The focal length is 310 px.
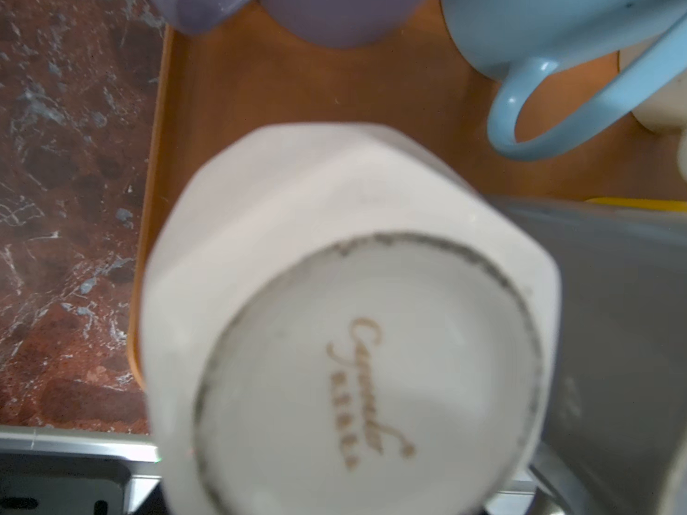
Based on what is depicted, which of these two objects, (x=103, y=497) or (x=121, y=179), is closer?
(x=121, y=179)

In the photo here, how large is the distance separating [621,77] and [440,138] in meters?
0.066

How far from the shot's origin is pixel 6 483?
131mm

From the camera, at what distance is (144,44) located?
116 millimetres

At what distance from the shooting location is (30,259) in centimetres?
12.2

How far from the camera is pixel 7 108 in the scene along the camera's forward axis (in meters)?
0.108

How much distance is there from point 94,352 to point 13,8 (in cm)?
13.4

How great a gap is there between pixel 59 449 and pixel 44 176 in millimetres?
123

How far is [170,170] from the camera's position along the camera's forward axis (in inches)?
4.84

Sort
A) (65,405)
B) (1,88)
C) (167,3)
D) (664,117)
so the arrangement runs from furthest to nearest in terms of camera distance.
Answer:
(664,117)
(65,405)
(1,88)
(167,3)

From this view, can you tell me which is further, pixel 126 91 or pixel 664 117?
pixel 664 117

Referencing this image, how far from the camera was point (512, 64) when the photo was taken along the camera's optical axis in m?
0.138

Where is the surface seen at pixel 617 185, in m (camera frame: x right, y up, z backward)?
(0.146, 0.037, -0.185)

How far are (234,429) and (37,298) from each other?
15.1cm

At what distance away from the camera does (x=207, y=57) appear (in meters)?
0.120

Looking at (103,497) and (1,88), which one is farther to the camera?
(103,497)

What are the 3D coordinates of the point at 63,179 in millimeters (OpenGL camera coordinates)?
(-117, 31, -118)

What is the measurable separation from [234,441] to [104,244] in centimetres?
13.1

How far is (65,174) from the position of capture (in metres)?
0.118

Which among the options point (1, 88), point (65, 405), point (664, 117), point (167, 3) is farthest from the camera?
point (664, 117)

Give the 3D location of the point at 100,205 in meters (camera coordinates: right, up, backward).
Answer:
(-0.105, 0.021, -0.124)

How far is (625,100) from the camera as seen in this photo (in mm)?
99

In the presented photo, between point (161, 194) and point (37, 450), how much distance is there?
0.135m
